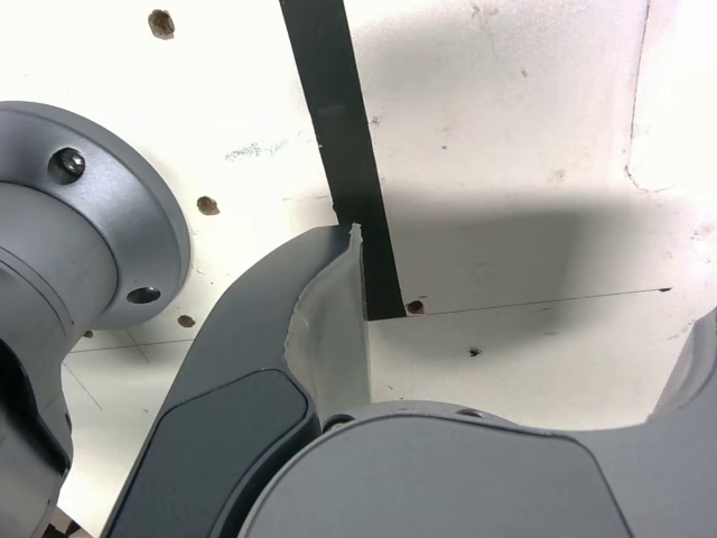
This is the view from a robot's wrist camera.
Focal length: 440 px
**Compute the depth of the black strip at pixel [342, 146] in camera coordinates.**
0.164 m

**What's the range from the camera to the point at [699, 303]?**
0.197 m

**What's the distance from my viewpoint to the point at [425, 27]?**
0.140 m

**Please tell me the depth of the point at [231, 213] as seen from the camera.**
0.184 m

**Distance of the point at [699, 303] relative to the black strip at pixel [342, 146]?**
0.176 m

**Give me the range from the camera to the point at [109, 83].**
0.155 m

